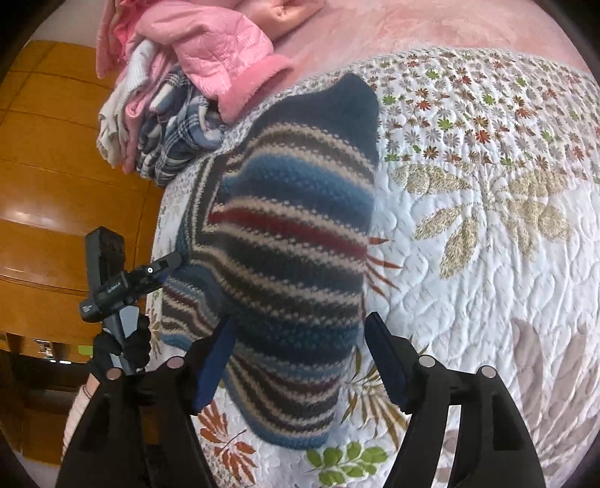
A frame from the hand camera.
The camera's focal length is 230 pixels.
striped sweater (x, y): x=285, y=244
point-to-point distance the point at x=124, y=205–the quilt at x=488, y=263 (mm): 1822
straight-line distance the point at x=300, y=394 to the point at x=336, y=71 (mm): 348
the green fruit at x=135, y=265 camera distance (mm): Green fruit not visible.
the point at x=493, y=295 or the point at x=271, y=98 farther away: point at x=271, y=98
